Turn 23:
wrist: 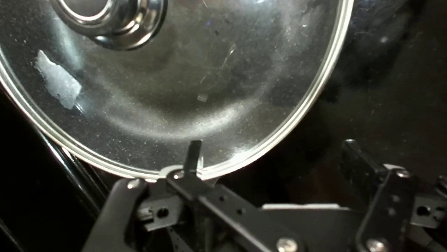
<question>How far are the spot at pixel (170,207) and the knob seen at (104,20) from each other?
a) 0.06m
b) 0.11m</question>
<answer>b) 0.11m</answer>
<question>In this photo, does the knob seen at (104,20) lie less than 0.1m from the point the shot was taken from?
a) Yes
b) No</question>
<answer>b) No</answer>
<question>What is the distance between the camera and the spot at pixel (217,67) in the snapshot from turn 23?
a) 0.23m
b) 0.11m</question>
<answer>a) 0.23m</answer>
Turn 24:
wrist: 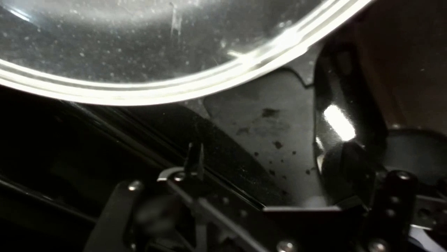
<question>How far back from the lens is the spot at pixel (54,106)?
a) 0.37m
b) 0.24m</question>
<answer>b) 0.24m</answer>
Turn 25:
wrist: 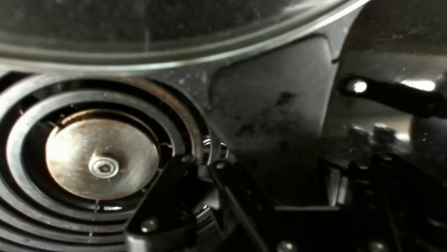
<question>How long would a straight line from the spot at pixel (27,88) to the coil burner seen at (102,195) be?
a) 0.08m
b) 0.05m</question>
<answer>a) 0.08m</answer>
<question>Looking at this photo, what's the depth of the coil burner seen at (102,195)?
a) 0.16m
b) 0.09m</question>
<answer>a) 0.16m</answer>
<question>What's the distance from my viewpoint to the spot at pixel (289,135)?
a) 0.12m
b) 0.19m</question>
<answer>a) 0.12m</answer>
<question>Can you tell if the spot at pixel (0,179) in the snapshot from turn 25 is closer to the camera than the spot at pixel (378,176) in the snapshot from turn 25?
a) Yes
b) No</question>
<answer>b) No</answer>
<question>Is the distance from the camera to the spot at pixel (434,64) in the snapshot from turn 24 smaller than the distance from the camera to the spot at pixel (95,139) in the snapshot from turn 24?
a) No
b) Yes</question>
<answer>b) Yes</answer>
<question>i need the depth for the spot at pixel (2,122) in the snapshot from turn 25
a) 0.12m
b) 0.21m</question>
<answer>a) 0.12m</answer>
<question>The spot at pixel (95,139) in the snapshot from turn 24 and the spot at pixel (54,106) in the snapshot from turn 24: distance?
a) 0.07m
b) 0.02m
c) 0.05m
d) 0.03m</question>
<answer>c) 0.05m</answer>
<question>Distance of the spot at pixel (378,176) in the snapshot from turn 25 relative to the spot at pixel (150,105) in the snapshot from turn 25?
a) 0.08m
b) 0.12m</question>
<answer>b) 0.12m</answer>
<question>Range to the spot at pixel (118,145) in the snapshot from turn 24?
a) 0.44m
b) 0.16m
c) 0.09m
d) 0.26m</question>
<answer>d) 0.26m</answer>
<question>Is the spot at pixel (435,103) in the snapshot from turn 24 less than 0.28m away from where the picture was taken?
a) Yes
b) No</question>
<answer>a) Yes</answer>
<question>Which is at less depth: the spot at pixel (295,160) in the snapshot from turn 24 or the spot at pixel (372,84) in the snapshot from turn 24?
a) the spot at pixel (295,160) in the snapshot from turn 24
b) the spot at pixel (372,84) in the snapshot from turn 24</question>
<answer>b) the spot at pixel (372,84) in the snapshot from turn 24</answer>
